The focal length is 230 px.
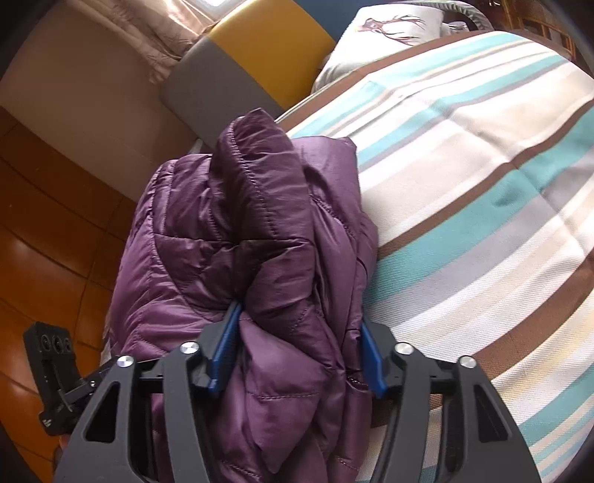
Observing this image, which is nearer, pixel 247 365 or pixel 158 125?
pixel 247 365

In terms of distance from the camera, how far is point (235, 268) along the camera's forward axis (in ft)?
0.345

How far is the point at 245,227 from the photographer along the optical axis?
3.95 inches

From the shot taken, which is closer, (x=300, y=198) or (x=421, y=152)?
(x=300, y=198)

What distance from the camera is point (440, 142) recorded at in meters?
0.131

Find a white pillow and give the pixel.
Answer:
(389,34)

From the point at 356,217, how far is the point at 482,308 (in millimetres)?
78

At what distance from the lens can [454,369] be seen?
6.1 centimetres

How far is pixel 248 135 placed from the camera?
98 millimetres

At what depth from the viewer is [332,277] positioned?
0.096 m

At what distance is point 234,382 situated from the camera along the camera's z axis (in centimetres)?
8.2

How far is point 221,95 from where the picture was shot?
2.521ft

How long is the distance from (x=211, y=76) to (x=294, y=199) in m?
0.991

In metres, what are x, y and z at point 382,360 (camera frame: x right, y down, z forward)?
(0.030, 0.040, 0.071)

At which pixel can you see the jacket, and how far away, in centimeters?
(241,241), 10.3 centimeters

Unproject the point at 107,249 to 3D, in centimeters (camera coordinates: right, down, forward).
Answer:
(-122.6, 0.8, 110.4)

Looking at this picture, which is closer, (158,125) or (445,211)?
(445,211)

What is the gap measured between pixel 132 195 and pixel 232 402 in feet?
6.163

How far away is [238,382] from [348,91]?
1.012ft
